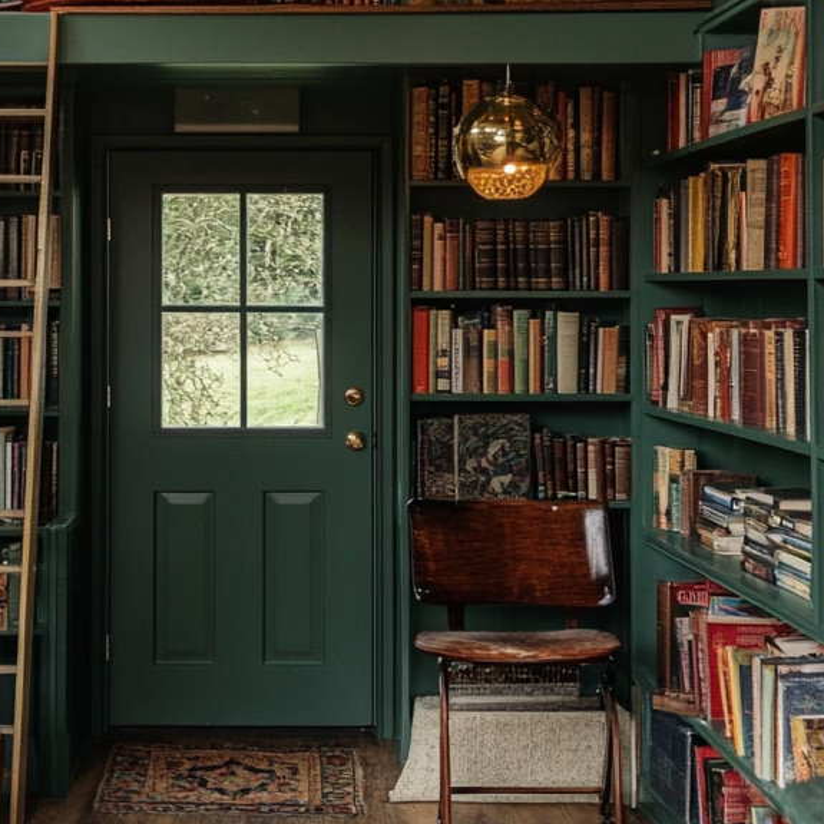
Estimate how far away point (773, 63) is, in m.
3.547
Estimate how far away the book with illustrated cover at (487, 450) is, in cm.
488.3
